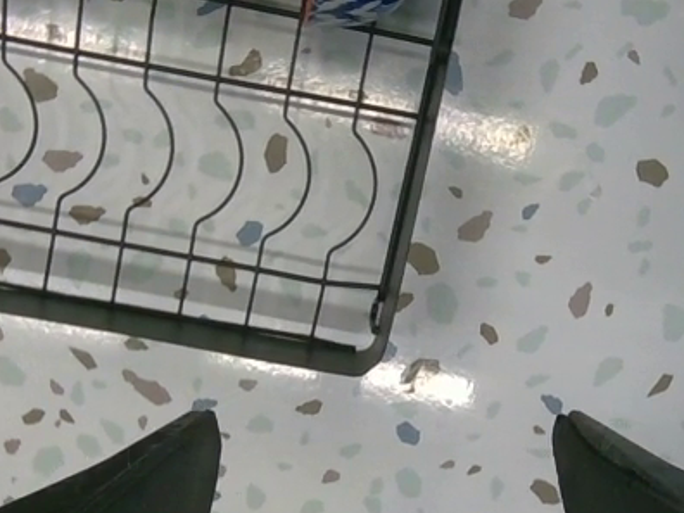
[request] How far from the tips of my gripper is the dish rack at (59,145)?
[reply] I'd put it at 30.2 centimetres.
